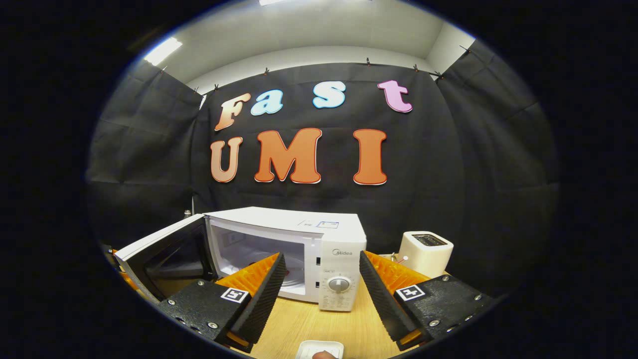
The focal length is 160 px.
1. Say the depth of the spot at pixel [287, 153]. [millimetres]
Approx. 781 mm.
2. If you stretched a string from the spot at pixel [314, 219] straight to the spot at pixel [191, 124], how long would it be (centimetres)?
Approx. 135.6 cm.
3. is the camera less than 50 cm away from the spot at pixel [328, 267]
Yes.
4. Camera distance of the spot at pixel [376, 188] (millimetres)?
Approx. 704 mm.
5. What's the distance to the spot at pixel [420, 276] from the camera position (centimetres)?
Approx. 8.4 cm.
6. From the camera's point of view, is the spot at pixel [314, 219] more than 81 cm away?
No.
